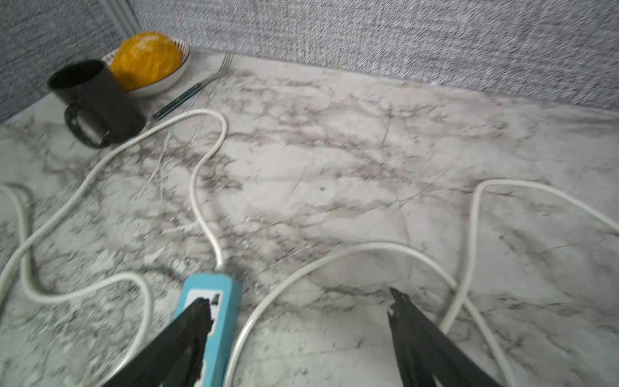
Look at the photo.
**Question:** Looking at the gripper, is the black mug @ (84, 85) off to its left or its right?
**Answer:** Looks like left.

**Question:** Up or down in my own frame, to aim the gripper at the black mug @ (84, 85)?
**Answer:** It's up.

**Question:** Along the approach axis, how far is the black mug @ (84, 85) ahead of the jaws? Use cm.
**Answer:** Approximately 28.1cm.

